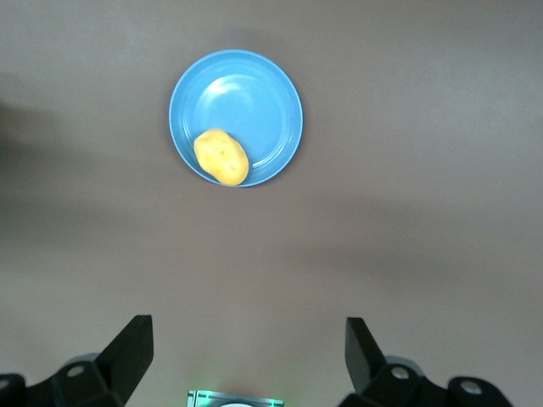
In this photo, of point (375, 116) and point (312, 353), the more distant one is point (312, 353).
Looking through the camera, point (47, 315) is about 60.1 cm away.
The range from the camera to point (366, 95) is 50.3 cm.
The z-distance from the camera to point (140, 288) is 58.8 cm.
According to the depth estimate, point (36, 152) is 51.8 cm from the camera.
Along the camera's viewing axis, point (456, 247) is 57.5 cm out.
